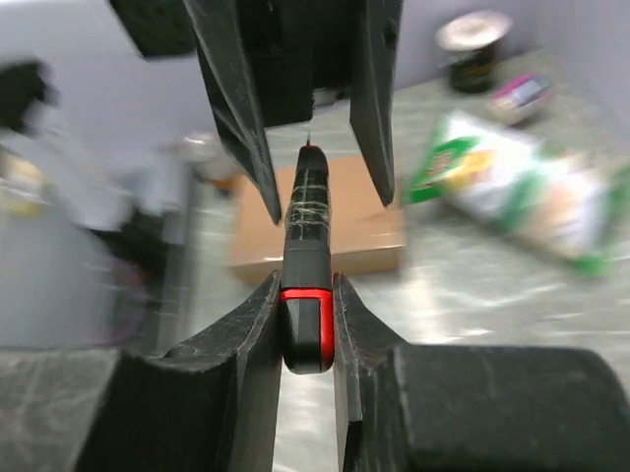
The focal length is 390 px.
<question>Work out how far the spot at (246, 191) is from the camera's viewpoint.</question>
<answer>about 64.9 centimeters</answer>
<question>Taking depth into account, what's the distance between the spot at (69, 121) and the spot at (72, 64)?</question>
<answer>about 14.2 centimeters</answer>
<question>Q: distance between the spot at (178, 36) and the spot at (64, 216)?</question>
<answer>about 71.9 centimeters</answer>
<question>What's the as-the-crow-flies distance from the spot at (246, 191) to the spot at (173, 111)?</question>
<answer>about 30.5 centimeters</answer>
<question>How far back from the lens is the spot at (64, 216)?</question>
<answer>about 82.0 centimeters</answer>
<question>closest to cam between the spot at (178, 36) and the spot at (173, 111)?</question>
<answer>the spot at (178, 36)</answer>
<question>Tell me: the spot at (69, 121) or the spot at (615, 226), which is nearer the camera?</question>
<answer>the spot at (615, 226)</answer>
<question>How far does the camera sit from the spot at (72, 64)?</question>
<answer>about 70.1 centimeters</answer>
